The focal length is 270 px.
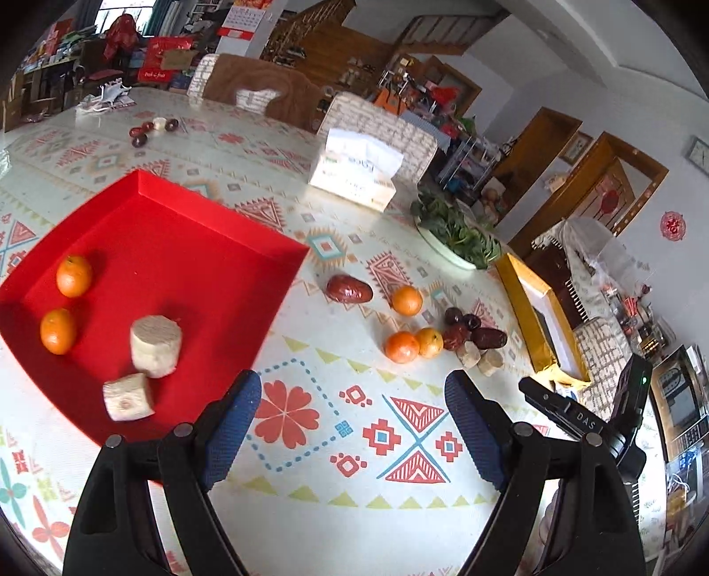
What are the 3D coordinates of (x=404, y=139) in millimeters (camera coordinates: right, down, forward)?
(176, -553, 822)

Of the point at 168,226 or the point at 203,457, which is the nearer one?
the point at 203,457

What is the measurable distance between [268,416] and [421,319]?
21.8 cm

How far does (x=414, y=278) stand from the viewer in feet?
1.24

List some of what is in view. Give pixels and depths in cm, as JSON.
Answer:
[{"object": "red tray", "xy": [177, 248], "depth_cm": 22.2}]

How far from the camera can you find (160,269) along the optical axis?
200 mm

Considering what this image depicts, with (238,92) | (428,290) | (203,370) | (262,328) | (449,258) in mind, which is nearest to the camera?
(203,370)

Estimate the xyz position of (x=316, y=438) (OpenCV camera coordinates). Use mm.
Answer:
(-28, 106, 185)

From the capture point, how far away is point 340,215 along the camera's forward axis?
394 mm

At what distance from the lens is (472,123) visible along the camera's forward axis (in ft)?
11.77

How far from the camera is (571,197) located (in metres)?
1.99

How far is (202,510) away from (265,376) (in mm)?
162

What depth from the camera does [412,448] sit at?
214mm

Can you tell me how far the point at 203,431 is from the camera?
68 mm

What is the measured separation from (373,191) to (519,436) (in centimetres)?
41.8

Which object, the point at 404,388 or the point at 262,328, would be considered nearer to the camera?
the point at 262,328

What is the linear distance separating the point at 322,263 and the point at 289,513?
25.3 cm

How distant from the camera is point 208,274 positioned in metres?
0.22
